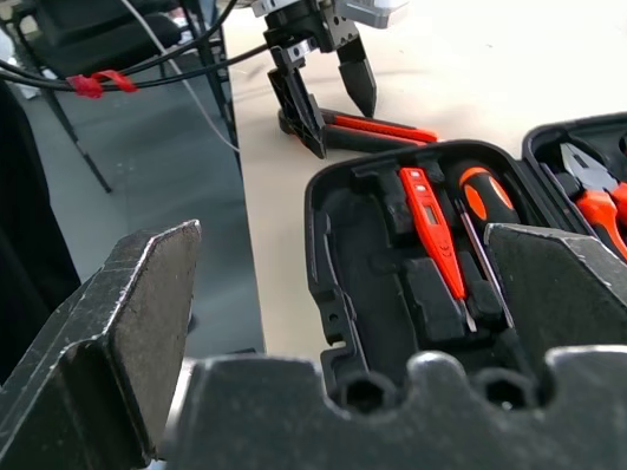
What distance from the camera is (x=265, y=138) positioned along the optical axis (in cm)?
38.0

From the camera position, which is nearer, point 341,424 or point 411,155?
point 341,424

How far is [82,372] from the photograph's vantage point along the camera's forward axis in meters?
0.061

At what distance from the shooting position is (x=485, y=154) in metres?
0.310

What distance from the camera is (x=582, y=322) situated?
2.76 inches

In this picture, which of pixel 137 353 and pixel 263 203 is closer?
pixel 137 353

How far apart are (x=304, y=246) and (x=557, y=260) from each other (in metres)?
0.198

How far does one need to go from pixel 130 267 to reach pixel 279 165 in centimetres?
28.8

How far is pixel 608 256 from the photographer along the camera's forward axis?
0.072 meters

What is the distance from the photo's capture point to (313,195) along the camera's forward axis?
29.6 centimetres

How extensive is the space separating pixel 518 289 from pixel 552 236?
16 millimetres

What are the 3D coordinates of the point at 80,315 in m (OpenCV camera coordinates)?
(-0.031, 0.011, 0.064)

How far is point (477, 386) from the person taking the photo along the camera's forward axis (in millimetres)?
53

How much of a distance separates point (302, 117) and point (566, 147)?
0.182 metres

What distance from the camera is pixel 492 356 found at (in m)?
0.235

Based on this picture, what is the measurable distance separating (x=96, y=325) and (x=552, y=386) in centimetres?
5.6

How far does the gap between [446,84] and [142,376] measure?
0.376m

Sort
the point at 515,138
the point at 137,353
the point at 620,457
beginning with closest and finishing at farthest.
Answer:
the point at 620,457 → the point at 137,353 → the point at 515,138

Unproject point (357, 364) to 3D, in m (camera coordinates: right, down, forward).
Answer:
(0.021, 0.061, 0.224)

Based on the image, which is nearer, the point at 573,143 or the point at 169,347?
the point at 169,347

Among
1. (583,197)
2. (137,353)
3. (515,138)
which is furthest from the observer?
(515,138)

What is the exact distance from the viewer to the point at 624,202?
10.67 inches

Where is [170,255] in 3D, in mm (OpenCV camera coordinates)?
(-25, 4, 83)
